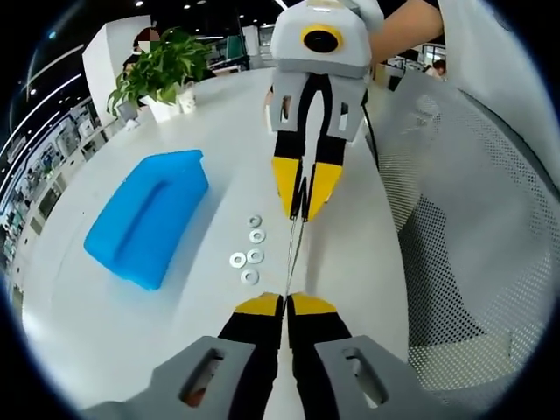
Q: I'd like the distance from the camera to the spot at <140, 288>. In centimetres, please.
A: 14 cm
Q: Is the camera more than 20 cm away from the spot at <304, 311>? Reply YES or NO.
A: NO
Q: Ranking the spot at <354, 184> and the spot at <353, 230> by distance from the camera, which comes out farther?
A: The spot at <354, 184>
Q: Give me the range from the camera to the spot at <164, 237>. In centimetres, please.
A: 15 cm
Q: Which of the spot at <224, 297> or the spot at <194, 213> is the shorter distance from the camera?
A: The spot at <224, 297>
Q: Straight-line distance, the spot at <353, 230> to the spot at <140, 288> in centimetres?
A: 23 cm
